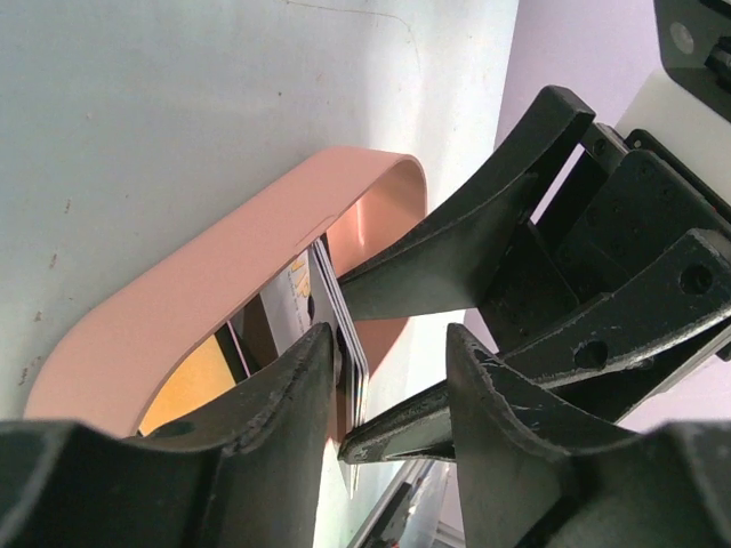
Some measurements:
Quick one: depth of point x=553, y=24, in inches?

20.3 inches

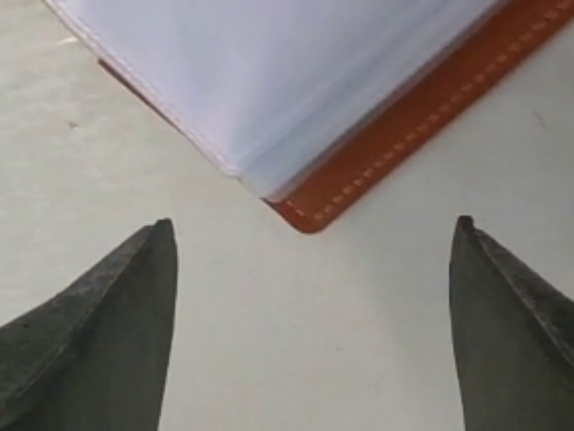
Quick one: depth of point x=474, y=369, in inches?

5.1 inches

